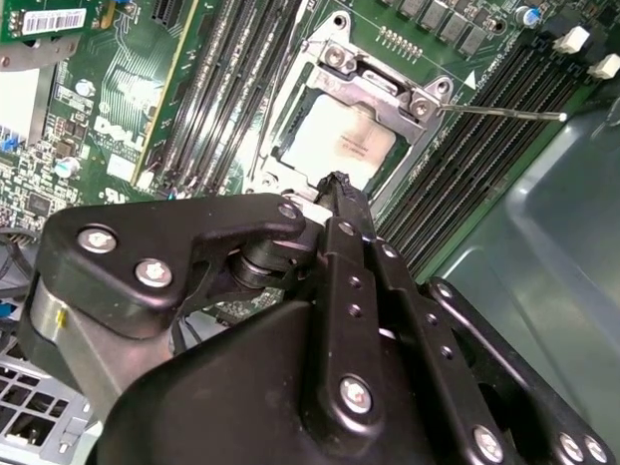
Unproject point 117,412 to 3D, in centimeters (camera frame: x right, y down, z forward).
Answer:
(-2.7, 2.5, 5.6)

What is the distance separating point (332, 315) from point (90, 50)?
177 mm

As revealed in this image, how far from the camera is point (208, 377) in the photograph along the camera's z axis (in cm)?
6.4

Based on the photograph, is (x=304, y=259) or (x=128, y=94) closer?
(x=304, y=259)

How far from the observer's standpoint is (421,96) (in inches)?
7.20

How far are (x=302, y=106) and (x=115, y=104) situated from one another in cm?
9.3

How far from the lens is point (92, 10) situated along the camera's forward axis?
0.150 metres

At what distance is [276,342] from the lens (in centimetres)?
7.8

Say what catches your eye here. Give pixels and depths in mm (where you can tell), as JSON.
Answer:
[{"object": "cpu", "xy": [338, 143], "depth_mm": 192}, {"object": "thin wire lever", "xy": [502, 113]}]

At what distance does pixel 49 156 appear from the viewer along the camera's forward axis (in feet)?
0.684

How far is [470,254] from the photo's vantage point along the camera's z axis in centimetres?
21.8

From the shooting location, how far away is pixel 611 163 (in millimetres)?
164

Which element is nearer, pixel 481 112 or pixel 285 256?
pixel 285 256

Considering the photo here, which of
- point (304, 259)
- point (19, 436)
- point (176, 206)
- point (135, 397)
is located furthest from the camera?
point (19, 436)

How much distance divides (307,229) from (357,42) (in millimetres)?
101

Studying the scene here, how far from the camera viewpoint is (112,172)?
0.212m

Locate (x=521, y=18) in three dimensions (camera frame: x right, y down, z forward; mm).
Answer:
(90, -91, 164)

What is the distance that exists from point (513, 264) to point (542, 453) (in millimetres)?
121
